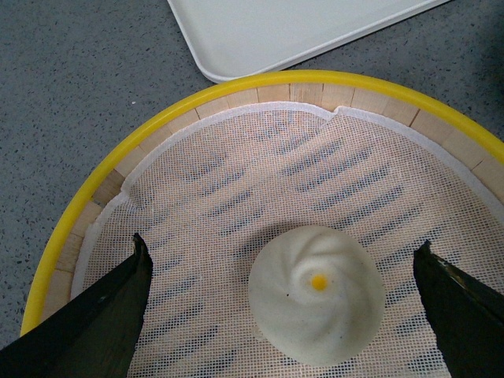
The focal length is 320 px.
Input: how much up/down does the arm need to go, in the gripper's own frame, to face the white tray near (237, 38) straight on
[mm] Roughly is fine. Number only. Count down as positive.
Output: -51
Input: Measure how far the yellow-rimmed wooden steamer basket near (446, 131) is from the gripper's fingertips. [mm] Roughly is fine. Number only.
Output: 106
Input: How far is the white tray in front of your fingers, counting only the gripper's forward direction (mm)? Roughly is fine. Number only.
Output: 207
Input: Does the white tray appear on the right-hand side relative to the gripper?
Output: No.
